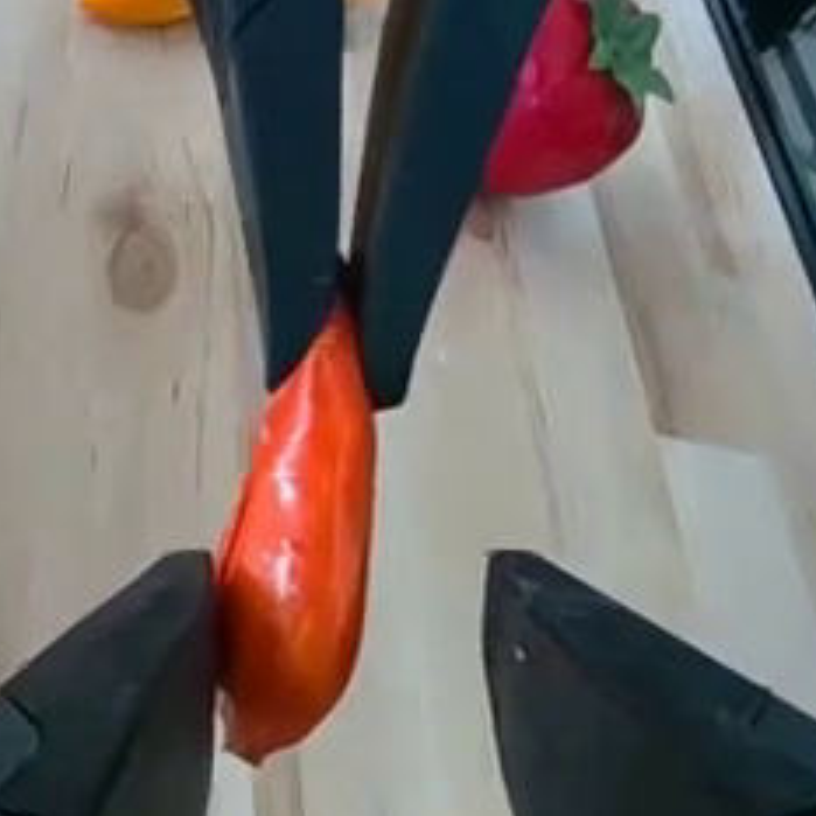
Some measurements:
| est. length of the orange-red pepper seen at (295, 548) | 4.0 centimetres |
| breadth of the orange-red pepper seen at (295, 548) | 1.3 centimetres |
